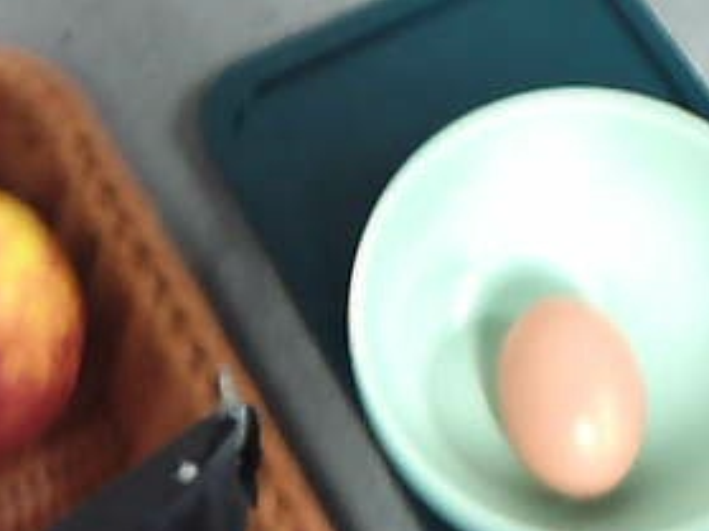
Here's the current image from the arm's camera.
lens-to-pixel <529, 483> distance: 0.349 meters
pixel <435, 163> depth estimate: 0.334 meters
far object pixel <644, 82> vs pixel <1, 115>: pixel <644, 82>
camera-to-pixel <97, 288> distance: 0.336 meters
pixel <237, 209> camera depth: 0.394 meters
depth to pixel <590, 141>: 0.351 meters
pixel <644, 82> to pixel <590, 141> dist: 0.070 meters
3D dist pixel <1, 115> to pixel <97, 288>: 0.057 meters
